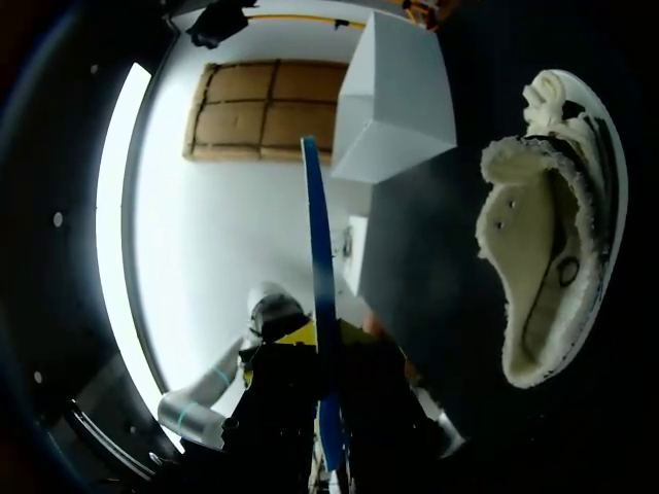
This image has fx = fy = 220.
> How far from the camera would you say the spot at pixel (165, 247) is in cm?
142.2 cm
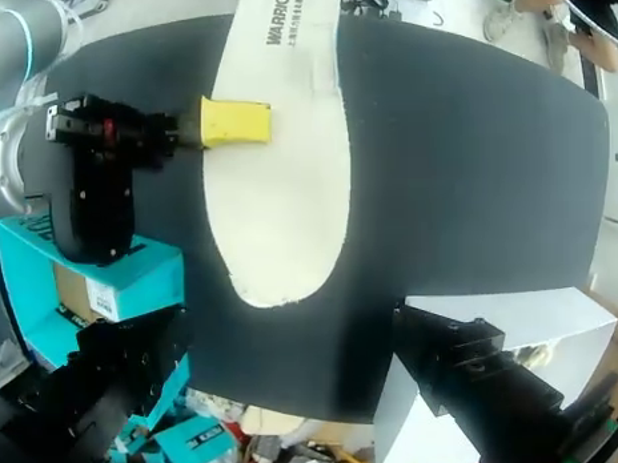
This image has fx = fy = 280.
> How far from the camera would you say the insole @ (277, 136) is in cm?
14.8 cm
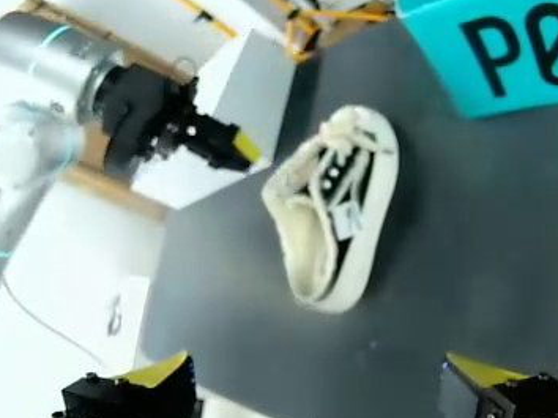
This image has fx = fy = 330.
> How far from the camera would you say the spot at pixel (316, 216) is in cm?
36.1 cm
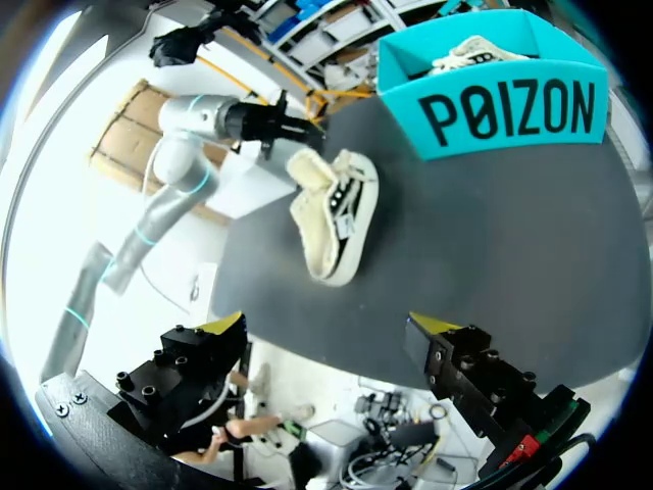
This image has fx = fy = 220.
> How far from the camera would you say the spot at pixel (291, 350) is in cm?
38.9 cm
